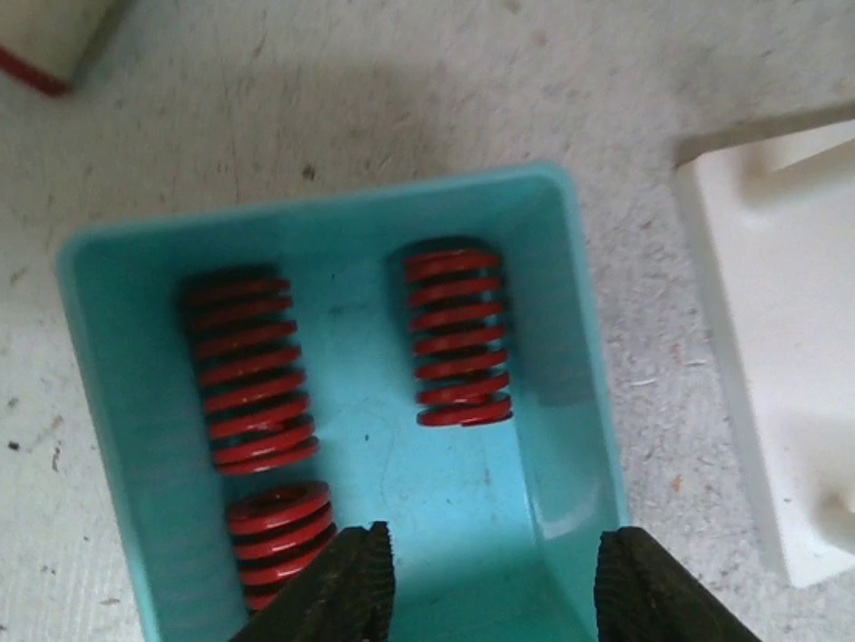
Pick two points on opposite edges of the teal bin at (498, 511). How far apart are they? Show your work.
Actual size: about 10.6 cm
Opposite edges: (114, 503), (610, 431)
Apparent size = sqrt((610 - 114)^2 + (503 - 431)^2) = 501 px
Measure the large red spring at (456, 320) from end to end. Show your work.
Actual size: about 5.1 cm
Opposite edges: (452, 249), (464, 425)
Apparent size = sqrt((464 - 452)^2 + (425 - 249)^2) = 176 px
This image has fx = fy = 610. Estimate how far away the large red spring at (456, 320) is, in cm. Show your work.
Distance from the camera = focal length * actual size / apparent size = 610 * 5.1 / 176 = 17.7 cm
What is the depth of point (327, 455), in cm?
19.4
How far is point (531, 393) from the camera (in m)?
0.190
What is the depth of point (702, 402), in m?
0.226
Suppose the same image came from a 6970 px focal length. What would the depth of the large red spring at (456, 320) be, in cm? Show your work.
Distance from the camera = focal length * actual size / apparent size = 6970 * 5.1 / 176 = 202.0 cm
